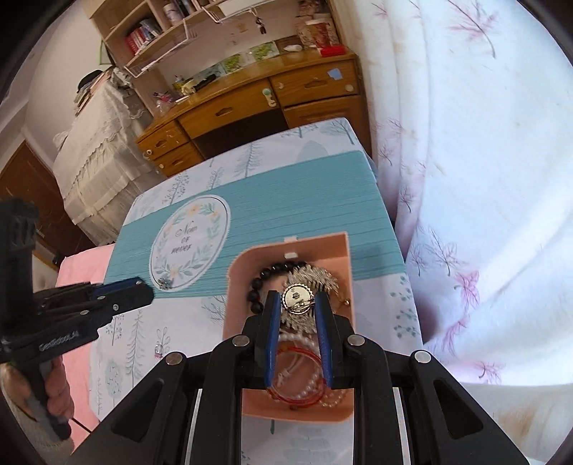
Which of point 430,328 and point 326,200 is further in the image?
point 430,328

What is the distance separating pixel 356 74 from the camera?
0.785 meters

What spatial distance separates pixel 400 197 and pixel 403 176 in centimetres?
10.3

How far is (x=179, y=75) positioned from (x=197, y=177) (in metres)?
1.486

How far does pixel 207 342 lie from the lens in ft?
0.941

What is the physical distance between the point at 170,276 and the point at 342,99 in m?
1.064

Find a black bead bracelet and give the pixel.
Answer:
(267, 275)

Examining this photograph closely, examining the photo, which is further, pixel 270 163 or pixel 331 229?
pixel 270 163

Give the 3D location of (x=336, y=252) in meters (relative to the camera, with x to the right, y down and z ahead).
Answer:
(0.054, 0.012, 0.281)

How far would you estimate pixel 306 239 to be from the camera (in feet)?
0.872

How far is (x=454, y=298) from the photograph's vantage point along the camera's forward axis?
0.408 metres

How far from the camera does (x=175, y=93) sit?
1.246 metres

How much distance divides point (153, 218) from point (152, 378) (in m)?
0.608

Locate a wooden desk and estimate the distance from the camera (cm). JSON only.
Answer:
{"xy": [251, 104], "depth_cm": 95.5}

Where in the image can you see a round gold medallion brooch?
[297, 297]

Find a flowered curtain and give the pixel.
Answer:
(484,179)

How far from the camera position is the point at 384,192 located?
0.849m

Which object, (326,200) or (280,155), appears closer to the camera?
(326,200)

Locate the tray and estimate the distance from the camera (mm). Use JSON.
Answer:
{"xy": [340, 250], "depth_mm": 278}

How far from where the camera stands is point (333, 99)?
0.917 meters

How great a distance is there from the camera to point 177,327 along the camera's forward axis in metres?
0.317

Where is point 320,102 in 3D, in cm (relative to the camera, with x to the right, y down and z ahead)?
(12.7, -71.2, 93.4)
